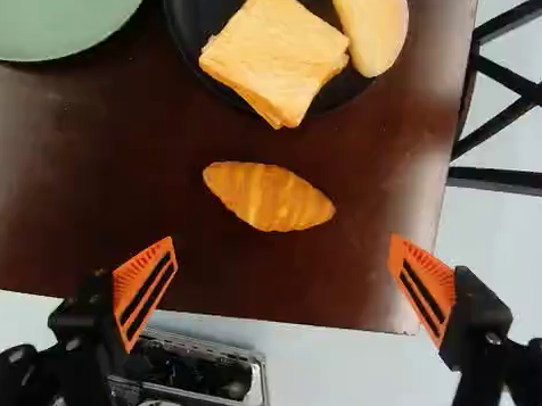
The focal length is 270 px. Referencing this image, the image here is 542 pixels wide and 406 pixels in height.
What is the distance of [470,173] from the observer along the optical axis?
0.477 meters

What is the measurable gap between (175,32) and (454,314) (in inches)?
12.68

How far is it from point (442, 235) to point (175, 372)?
1178 mm

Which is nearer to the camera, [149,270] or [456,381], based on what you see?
[149,270]

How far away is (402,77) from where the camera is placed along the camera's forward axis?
31.0 centimetres

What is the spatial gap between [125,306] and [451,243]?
1321mm

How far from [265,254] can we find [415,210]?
189 mm

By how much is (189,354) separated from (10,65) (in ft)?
3.523

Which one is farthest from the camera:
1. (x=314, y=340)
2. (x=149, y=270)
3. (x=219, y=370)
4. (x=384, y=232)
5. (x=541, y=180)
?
(x=314, y=340)

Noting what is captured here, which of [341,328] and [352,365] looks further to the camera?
[352,365]

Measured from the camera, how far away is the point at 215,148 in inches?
11.80

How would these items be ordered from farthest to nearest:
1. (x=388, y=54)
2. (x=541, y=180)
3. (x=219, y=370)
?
1. (x=219, y=370)
2. (x=541, y=180)
3. (x=388, y=54)

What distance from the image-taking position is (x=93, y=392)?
0.307ft

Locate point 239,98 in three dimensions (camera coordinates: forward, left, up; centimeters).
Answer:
(28.3, 3.3, 11.1)

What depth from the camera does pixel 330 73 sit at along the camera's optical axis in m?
0.262

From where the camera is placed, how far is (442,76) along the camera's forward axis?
0.314m

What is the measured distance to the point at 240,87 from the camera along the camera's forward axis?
254mm

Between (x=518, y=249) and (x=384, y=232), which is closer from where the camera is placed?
(x=384, y=232)

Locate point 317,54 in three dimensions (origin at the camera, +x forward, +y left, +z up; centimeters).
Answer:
(25.4, -4.5, 14.6)

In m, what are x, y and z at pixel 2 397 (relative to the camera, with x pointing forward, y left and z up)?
(0.092, 0.087, -0.063)

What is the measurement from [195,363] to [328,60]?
3.815 feet

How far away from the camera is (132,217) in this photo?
0.299 metres

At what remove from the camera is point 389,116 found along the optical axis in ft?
1.027
